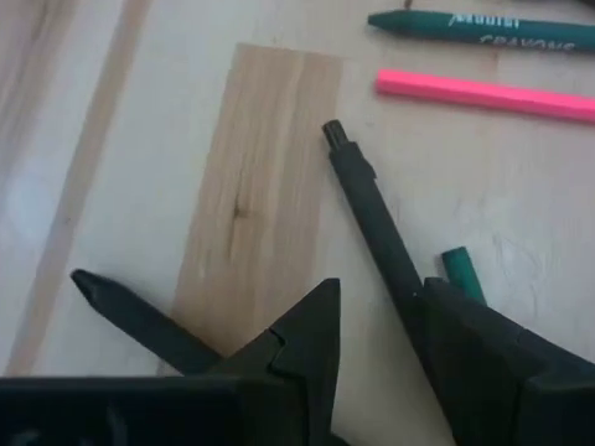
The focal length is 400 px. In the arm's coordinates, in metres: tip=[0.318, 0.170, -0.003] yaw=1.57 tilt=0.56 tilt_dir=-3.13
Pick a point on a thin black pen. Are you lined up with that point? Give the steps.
Thin black pen: pixel (373, 242)
Going straight down, the gripper lands at: (379, 296)
Offset right in the image ≈ -0.002 m
Offset up in the image ≈ 0.015 m
Image right, in the arm's axes = (cos(yaw), sin(yaw)) = (cos(1.57), sin(1.57)) = (0.001, 1.000)
Image up, in the arm's axes = (-sin(yaw), cos(yaw)) = (-1.000, 0.001)
Move = offset right × image right + offset up × image up = -0.002 × (0.001, 1.000) + 0.015 × (-1.000, 0.001) = (-0.015, -0.002) m
Goal = tip + move = (0.318, 0.170) + (-0.015, -0.002) = (0.303, 0.168) m
Length of the move = √((-0.015)² + (-0.002)²) = 0.015 m
Lined up (within 0.02 m)? 0.015 < 0.02, so yes
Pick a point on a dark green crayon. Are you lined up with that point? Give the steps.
Dark green crayon: pixel (501, 32)
Going straight down, the gripper lands at: (379, 296)
Offset right in the image ≈ 0.042 m
Offset up in the image ≈ 0.086 m
Image right, in the arm's axes = (cos(yaw), sin(yaw)) = (cos(1.57), sin(1.57)) = (0.001, 1.000)
Image up, in the arm's axes = (-sin(yaw), cos(yaw)) = (-1.000, 0.001)
Move = offset right × image right + offset up × image up = 0.042 × (0.001, 1.000) + 0.086 × (-1.000, 0.001) = (-0.086, 0.042) m
Goal = tip + move = (0.318, 0.170) + (-0.086, 0.042) = (0.232, 0.212) m
Length of the move = √((-0.086)² + 0.042²) = 0.096 m
Lined up (within 0.02 m)? 0.096 ≥ 0.02, so no
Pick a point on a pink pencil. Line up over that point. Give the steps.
Pink pencil: pixel (562, 104)
Going straight down, the gripper lands at: (379, 296)
Offset right in the image ≈ 0.059 m
Offset up in the image ≈ 0.060 m
Image right, in the arm's axes = (cos(yaw), sin(yaw)) = (cos(1.57), sin(1.57)) = (0.001, 1.000)
Image up, in the arm's axes = (-sin(yaw), cos(yaw)) = (-1.000, 0.001)
Move = offset right × image right + offset up × image up = 0.059 × (0.001, 1.000) + 0.060 × (-1.000, 0.001) = (-0.060, 0.059) m
Goal = tip + move = (0.318, 0.170) + (-0.060, 0.059) = (0.258, 0.229) m
Length of the move = √((-0.060)² + 0.059²) = 0.084 m
Lined up to begin with (within 0.02 m)? 0.084 ≥ 0.02, so no
